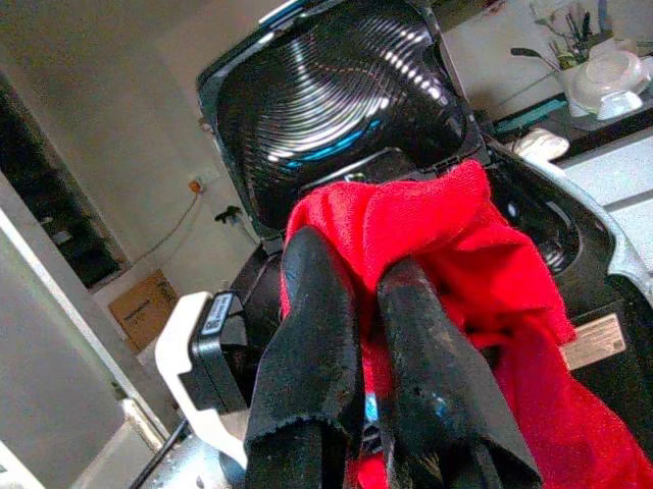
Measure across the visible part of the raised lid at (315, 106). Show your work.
Actual size ≈ 45.8 cm
Opposite edges: (216, 140), (445, 63)
Apparent size = sqrt((445 - 216)^2 + (140 - 63)^2) = 242 px
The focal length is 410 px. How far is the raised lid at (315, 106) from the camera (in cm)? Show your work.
Distance from the camera = focal length * actual size / apparent size = 410 * 45.8 / 242 = 77.6 cm
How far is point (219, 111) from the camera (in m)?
0.827
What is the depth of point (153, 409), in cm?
56.1
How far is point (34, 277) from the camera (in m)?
0.514
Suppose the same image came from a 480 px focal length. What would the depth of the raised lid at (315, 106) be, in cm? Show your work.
Distance from the camera = focal length * actual size / apparent size = 480 * 45.8 / 242 = 90.8 cm
